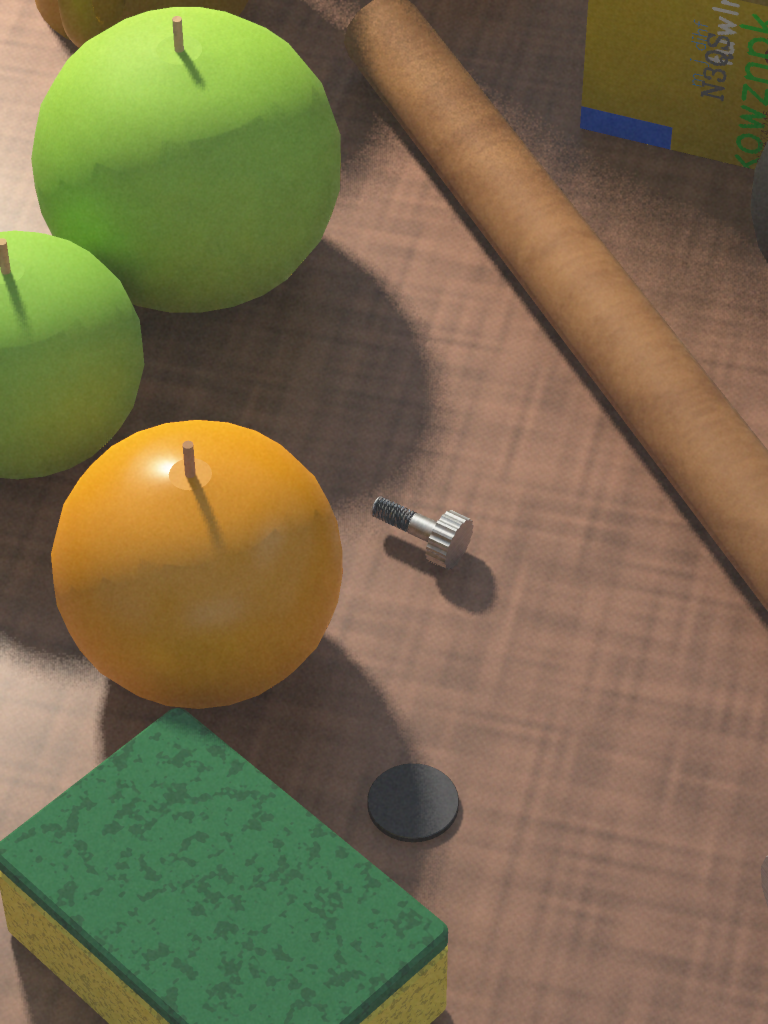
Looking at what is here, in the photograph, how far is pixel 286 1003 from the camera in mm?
593

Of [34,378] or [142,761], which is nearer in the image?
[142,761]

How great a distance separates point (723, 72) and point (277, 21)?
0.15m

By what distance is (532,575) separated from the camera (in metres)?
0.71

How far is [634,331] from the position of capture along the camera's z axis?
2.417 ft

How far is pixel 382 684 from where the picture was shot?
27.22 inches

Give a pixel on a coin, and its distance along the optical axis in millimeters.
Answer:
[413,802], 665 millimeters

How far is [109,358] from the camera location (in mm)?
705

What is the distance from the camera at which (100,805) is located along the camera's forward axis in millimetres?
627

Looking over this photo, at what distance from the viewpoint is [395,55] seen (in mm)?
815

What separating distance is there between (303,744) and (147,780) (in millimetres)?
59

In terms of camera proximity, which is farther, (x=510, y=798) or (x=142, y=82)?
(x=142, y=82)

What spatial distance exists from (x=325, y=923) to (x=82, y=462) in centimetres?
18.2

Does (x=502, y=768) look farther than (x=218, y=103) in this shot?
No

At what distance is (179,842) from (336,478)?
14.7cm

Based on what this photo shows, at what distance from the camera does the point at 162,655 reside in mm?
648

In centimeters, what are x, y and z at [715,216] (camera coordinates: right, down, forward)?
(9.6, -8.5, 80.3)

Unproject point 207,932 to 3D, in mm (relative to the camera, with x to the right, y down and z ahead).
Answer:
(-38, 91, 605)
